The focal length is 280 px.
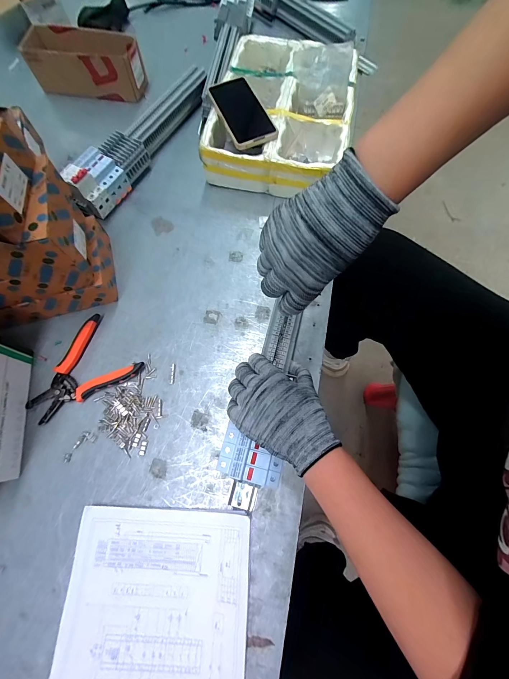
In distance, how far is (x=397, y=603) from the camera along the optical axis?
0.24 metres

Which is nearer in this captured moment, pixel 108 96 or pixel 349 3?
pixel 108 96

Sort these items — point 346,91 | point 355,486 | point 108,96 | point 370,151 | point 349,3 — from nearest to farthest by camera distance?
point 370,151 < point 355,486 < point 346,91 < point 108,96 < point 349,3

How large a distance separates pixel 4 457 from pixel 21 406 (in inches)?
2.75

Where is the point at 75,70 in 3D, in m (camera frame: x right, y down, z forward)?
(-0.374, -0.560, 0.588)

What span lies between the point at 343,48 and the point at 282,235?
51.0 cm

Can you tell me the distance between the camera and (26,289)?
0.39 m

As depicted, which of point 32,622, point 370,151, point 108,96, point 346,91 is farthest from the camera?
point 108,96

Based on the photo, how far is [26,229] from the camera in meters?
0.32

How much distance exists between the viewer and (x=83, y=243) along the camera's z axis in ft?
1.38

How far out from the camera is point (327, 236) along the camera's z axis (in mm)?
225

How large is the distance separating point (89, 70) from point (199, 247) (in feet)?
1.55

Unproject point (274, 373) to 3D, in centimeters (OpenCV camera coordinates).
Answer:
(2.4, 4.0, 33.6)

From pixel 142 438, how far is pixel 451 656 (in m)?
0.37

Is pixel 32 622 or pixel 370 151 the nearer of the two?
pixel 370 151

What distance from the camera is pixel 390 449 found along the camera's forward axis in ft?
2.57

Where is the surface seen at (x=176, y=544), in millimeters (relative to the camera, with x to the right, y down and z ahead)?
(-98, 255, 350)

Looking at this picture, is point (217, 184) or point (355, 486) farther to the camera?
point (217, 184)

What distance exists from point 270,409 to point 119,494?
0.24 metres

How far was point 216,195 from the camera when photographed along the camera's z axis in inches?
21.39

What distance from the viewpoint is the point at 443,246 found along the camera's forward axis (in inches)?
39.52

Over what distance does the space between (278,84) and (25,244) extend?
0.55m

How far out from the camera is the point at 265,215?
521 millimetres
